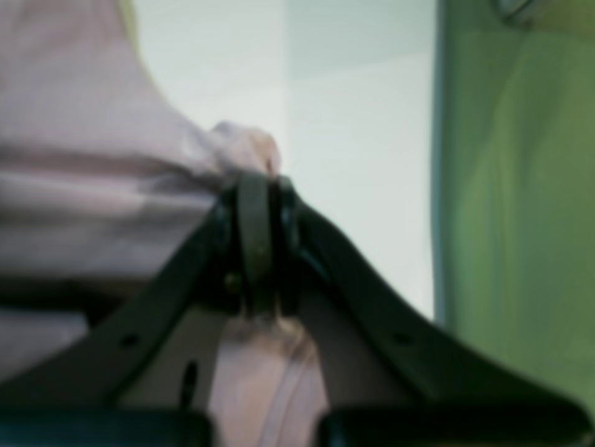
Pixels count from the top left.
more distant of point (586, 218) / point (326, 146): point (586, 218)
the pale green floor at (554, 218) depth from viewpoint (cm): 24
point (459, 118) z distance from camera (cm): 23
